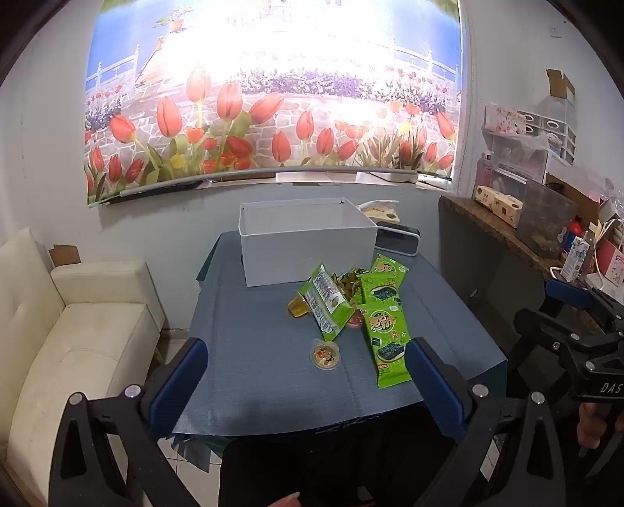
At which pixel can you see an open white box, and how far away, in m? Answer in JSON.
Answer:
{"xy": [307, 242], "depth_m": 0.477}

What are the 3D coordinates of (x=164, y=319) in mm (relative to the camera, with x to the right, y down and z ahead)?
(-686, 239, 983)

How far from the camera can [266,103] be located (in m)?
0.594

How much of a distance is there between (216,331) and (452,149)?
1083mm

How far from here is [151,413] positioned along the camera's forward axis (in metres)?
0.055

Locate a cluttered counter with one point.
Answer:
(546, 218)

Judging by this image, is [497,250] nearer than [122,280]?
No

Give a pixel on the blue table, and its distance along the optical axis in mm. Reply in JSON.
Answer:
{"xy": [265, 351], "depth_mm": 367}

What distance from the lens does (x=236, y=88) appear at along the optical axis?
1.783ft

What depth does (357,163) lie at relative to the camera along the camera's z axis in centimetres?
77.9

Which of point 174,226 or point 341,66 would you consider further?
point 174,226

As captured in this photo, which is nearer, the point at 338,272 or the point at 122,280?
the point at 338,272

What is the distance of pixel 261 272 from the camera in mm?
491

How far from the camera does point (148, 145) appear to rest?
56.4 centimetres

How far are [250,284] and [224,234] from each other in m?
0.291

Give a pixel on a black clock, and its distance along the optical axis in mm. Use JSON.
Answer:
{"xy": [397, 238], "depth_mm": 626}

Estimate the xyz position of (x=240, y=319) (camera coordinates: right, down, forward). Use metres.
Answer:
(-0.124, 0.092, 0.422)

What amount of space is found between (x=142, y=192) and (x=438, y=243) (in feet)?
4.081

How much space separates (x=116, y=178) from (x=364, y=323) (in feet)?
2.836

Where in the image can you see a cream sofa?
(78, 332)

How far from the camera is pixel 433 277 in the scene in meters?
0.553

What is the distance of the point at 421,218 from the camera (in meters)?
0.915
